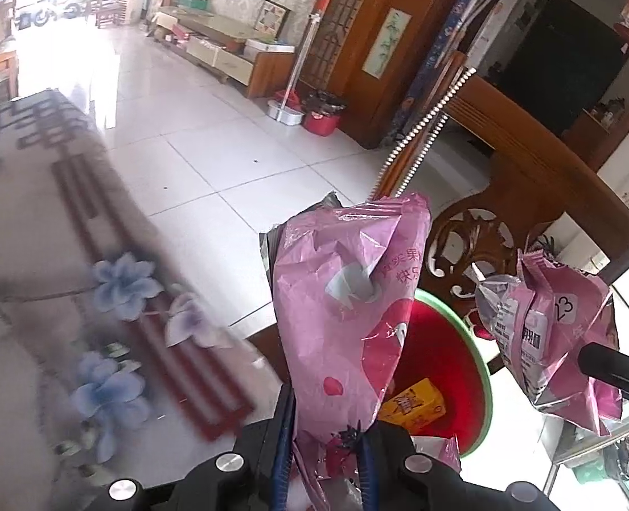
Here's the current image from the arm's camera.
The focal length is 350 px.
**Question:** depth from camera for the spot at pixel x=200, y=233
Answer in a sentence.
**Answer:** The photo places the spot at pixel x=200, y=233 at a depth of 132.1 cm.

**Question:** depth from camera for the spot at pixel x=263, y=20
Answer in a sentence.
**Answer:** The photo places the spot at pixel x=263, y=20 at a depth of 235.6 cm.

**Question:** depth from camera for the spot at pixel x=490, y=415
Answer in a sentence.
**Answer:** The photo places the spot at pixel x=490, y=415 at a depth of 35.8 cm.

**Question:** depth from camera for the spot at pixel x=555, y=353
Answer in a sentence.
**Answer:** The photo places the spot at pixel x=555, y=353 at a depth of 15.9 cm.

**Question:** depth from camera for the spot at pixel x=392, y=135
Answer in a sentence.
**Answer:** The photo places the spot at pixel x=392, y=135 at a depth of 235.6 cm.

**Question:** depth from camera for the spot at pixel x=595, y=406
Answer in a sentence.
**Answer:** The photo places the spot at pixel x=595, y=406 at a depth of 14.2 cm.

